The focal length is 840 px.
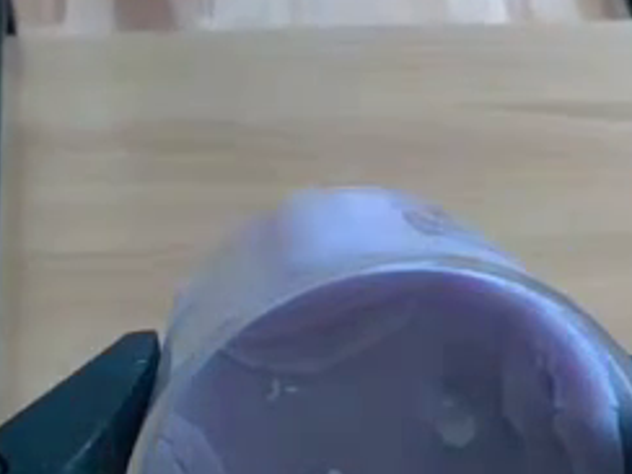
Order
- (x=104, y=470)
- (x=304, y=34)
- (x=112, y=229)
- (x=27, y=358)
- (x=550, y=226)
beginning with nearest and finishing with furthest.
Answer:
(x=104, y=470) < (x=27, y=358) < (x=112, y=229) < (x=550, y=226) < (x=304, y=34)

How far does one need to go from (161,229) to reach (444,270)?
25.3 cm

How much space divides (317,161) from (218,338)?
27.1 cm

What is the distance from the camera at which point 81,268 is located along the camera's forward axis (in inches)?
12.03

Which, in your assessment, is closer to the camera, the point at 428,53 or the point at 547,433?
the point at 547,433

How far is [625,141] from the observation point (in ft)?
1.217

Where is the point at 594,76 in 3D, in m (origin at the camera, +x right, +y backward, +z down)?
(0.127, -0.388, -0.074)

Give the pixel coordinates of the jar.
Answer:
(400, 433)

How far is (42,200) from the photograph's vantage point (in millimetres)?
317

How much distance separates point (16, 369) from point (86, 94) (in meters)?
0.120

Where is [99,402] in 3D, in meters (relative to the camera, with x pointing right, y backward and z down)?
(-0.021, -0.082, 0.016)

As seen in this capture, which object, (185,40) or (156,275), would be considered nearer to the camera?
(156,275)

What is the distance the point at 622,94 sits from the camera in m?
0.384

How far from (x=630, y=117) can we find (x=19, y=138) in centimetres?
26.3

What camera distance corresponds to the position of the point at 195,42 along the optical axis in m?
0.365

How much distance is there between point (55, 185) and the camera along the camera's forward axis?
0.321m

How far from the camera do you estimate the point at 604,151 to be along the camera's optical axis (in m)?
0.366

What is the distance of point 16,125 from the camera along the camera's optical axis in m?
0.332
